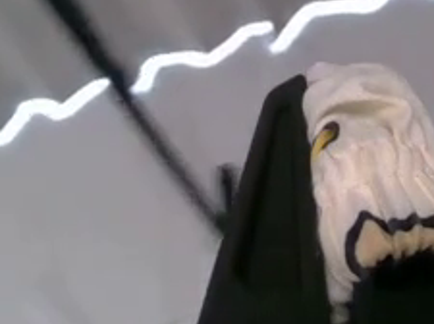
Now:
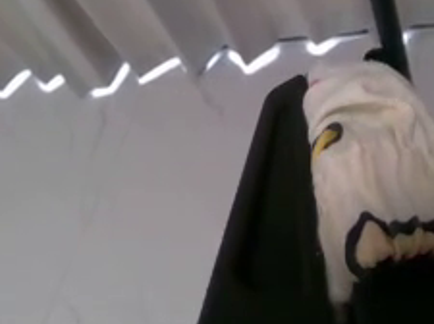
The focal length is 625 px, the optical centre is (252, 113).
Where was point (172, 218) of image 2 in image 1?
out of view
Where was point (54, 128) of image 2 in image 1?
out of view
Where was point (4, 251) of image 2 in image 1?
out of view
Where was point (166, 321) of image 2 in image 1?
out of view
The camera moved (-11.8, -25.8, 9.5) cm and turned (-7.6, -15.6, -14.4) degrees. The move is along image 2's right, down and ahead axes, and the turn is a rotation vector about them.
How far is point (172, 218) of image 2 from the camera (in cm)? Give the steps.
In image 1: out of view, so can't triangulate
Estimated depth ≈ 146.4 cm
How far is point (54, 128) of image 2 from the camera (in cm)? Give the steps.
In image 1: out of view, so can't triangulate
Estimated depth ≈ 177.1 cm
